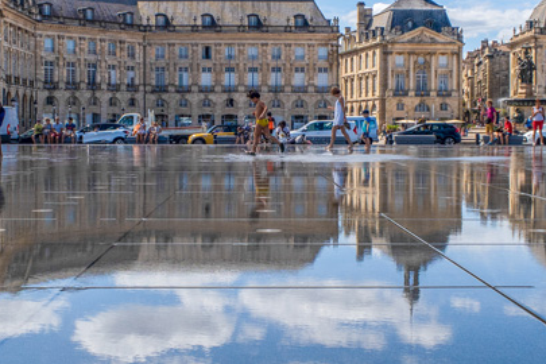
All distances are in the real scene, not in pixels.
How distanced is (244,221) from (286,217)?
478 mm

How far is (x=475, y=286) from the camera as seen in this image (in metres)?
4.01

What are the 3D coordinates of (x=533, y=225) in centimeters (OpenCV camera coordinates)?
(197, 33, 654)

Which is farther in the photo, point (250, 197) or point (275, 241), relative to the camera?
point (250, 197)

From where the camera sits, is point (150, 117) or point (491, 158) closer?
point (491, 158)

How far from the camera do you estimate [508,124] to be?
43.5 metres

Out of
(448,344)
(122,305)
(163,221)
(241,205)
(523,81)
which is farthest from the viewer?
(523,81)

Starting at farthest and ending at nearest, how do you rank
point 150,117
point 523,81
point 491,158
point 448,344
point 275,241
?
point 523,81, point 150,117, point 491,158, point 275,241, point 448,344

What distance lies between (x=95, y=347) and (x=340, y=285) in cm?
149

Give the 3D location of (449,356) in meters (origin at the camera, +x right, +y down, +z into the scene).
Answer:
(0.57, 0.57, 2.80)

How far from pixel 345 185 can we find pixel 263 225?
4.69 metres

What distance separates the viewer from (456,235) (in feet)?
19.5

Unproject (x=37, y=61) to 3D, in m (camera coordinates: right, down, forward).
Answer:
(-20.89, -10.68, 74.57)

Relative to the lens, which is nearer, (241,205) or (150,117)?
(241,205)

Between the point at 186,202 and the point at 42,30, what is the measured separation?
7038cm

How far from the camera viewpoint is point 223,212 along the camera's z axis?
743 centimetres

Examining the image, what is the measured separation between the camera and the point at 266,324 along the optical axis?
127 inches

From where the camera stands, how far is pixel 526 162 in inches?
751

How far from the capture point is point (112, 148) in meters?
34.0

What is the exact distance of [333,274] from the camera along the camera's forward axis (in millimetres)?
4335

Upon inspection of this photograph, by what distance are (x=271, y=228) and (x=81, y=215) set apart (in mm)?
1854

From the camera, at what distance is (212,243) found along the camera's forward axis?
5463mm

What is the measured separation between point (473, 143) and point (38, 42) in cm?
4189
